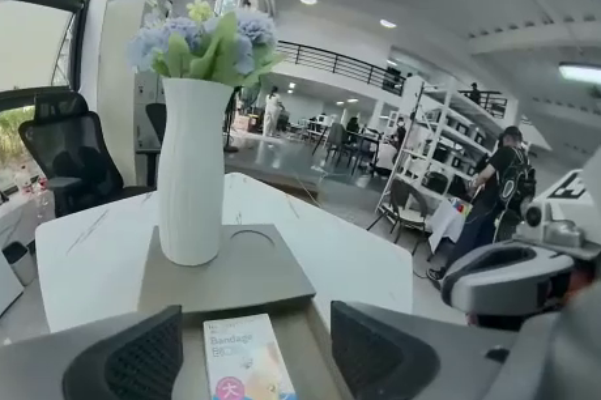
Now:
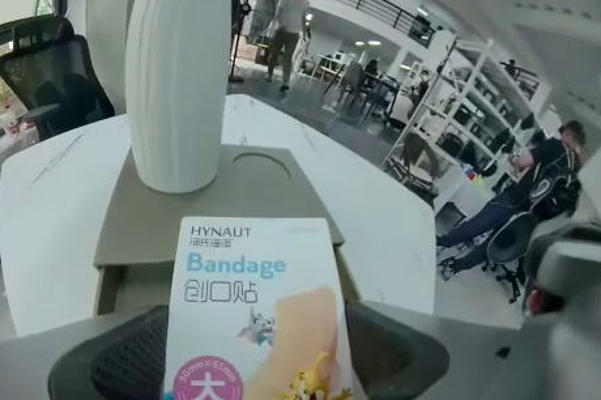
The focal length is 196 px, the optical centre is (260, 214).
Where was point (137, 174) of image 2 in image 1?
[163, 253]
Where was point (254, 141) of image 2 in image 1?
[246, 217]
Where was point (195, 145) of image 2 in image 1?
[204, 234]
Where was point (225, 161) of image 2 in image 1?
[225, 239]
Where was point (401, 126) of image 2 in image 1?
[387, 173]
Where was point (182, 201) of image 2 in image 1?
[195, 271]
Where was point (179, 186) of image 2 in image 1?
[193, 260]
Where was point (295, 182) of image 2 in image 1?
[279, 251]
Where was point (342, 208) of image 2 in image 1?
[323, 266]
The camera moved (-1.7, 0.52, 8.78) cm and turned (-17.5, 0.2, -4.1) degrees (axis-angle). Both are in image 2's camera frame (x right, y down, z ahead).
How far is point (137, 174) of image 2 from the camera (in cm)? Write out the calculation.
Same point in image 1: (163, 253)
Lens distortion: too large to triangulate
Depth ≈ 20.3 cm
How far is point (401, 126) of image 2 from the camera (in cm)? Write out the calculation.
Same point in image 1: (387, 173)
Lens distortion: too large to triangulate
Depth ≈ 346.3 cm
